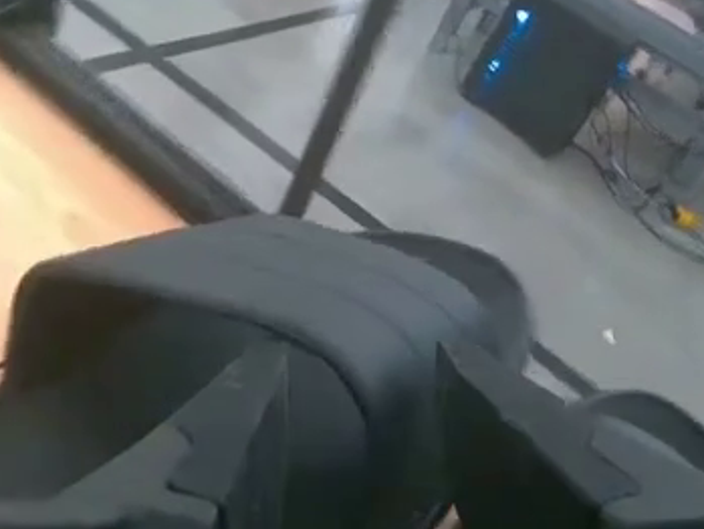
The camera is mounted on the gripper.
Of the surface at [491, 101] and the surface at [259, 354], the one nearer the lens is the surface at [259, 354].
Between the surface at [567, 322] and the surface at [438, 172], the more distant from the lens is the surface at [438, 172].
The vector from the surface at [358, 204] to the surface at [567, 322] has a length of 0.70m.
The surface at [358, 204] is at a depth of 2.00m.
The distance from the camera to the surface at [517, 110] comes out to 2.77m.
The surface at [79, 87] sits 0.32m from the camera.
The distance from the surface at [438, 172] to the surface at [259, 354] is 2.27m.
